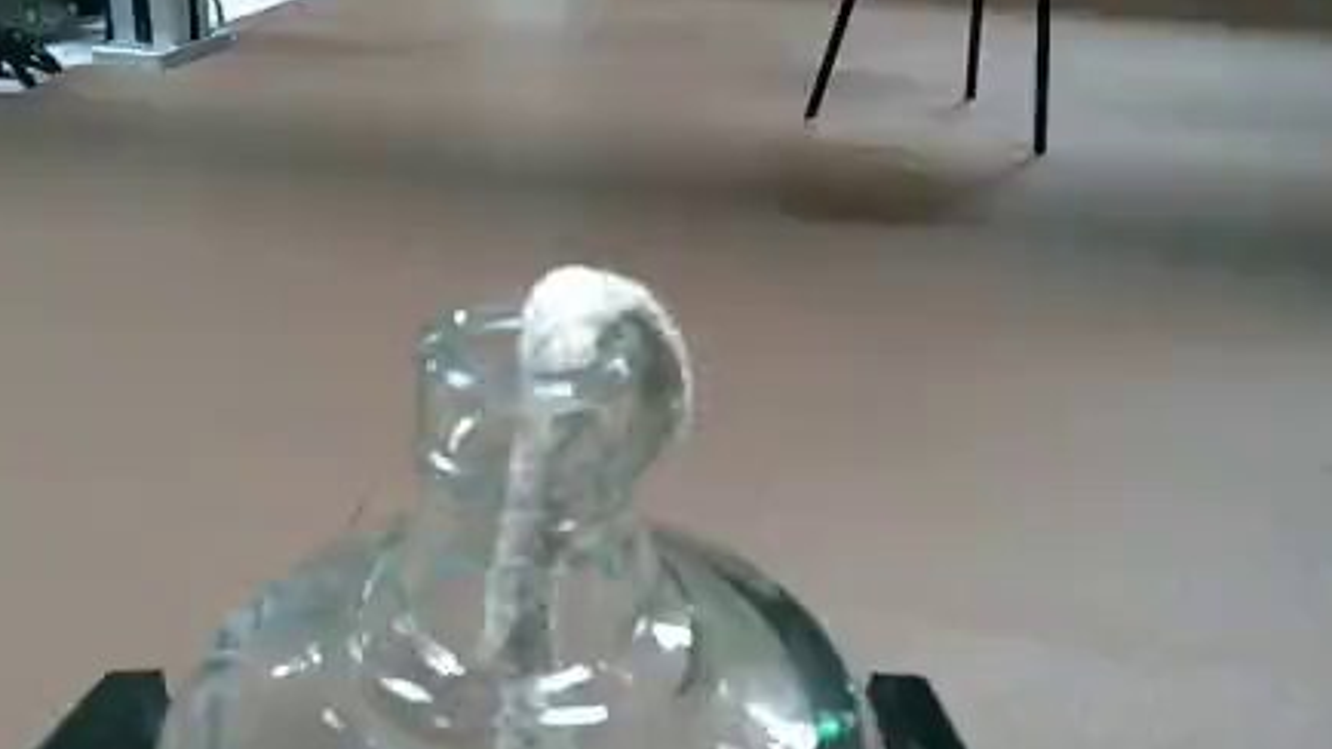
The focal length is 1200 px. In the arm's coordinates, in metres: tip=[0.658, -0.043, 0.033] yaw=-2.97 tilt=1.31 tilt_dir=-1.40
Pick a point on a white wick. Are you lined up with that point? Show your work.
White wick: at (600, 314)
Where the gripper would land if it went straight down: (525, 688)
Error right in the image ≈ 0.009 m
Error up in the image ≈ -0.017 m (measured parallel to the ground, though from here the point appears above the landing spot)
Image right, in the arm's axes = (cos(yaw), sin(yaw)) = (cos(-2.97), sin(-2.97)) = (-0.985, -0.171)
Image up, in the arm's axes = (-sin(yaw), cos(yaw)) = (0.171, -0.985)
Move = error right * image right + error up * image up = 0.009 * (-0.985, -0.171) + (-0.017) * (0.171, -0.985) = (-0.012, 0.015) m
New position = tip + move = (0.658, -0.043) + (-0.012, 0.015) = (0.646, -0.028) m
Distance to move = sqrt((-0.012)^2 + 0.015^2) = 0.019 m
Lined up (within 0.02 m)? 0.019 < 0.02, so yes
